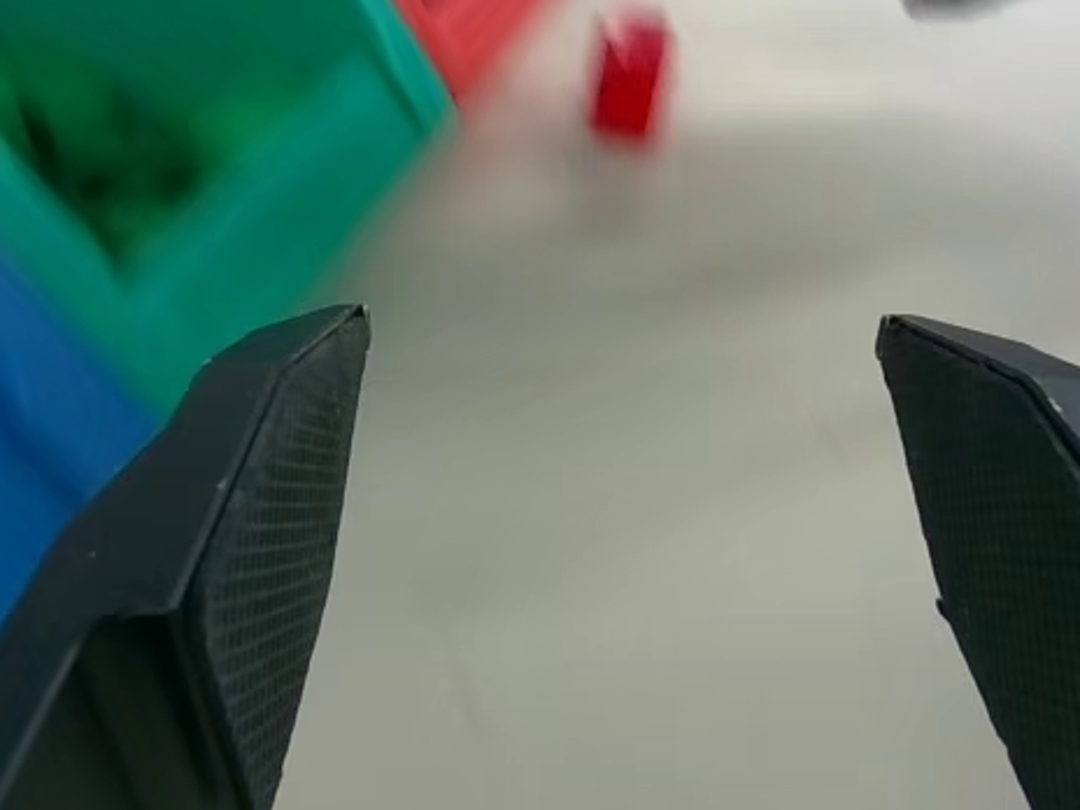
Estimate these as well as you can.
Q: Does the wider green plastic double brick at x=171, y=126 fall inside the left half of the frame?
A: Yes.
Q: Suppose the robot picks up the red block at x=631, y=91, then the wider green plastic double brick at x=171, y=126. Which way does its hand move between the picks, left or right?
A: Left.
